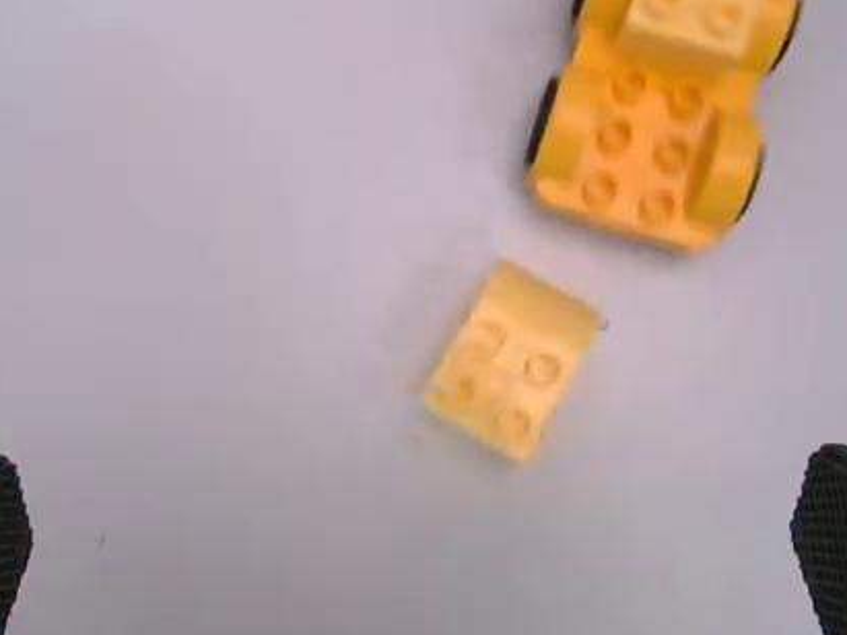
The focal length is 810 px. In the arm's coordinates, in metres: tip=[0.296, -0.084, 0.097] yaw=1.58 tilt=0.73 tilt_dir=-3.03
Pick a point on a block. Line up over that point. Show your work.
Block: pixel (503, 376)
Spot straight below the gripper: (459, 456)
Offset right in the image ≈ 0.013 m
Offset up in the image ≈ 0.021 m
Image right, in the arm's axes = (cos(yaw), sin(yaw)) = (cos(1.58), sin(1.58)) = (-0.009, 1.000)
Image up, in the arm's axes = (-sin(yaw), cos(yaw)) = (-1.000, -0.009)
Move = offset right * image right + offset up * image up = 0.013 * (-0.009, 1.000) + 0.021 * (-1.000, -0.009) = (-0.021, 0.013) m
Target = tip + move = (0.296, -0.084) + (-0.021, 0.013) = (0.275, -0.071) m
Length of the move = sqrt((-0.021)^2 + 0.013^2) = 0.025 m
Lined up to begin with (within 0.02 m)? 0.025 >= 0.02, so no
